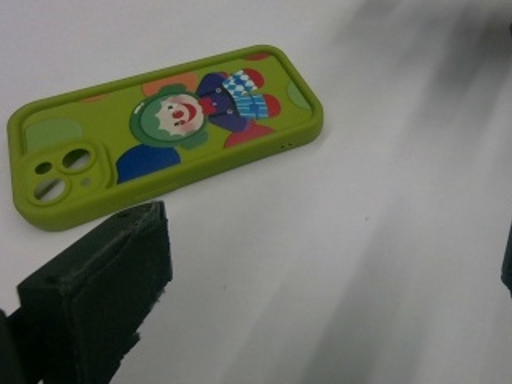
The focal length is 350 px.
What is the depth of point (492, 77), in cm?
23.3
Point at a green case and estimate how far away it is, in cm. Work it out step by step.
Location: (116, 141)
Edge pixels: (11, 179), (299, 76)
Span in the image = √((299 - 11)² + (179 - 76)²) = 306 px
Actual span ≈ 14.8 cm
Depth = focal length · actual span / span in the image = 350 · 14.8 / 306 = 16.9 cm
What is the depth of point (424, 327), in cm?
14.1
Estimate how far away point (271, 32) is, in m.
0.24
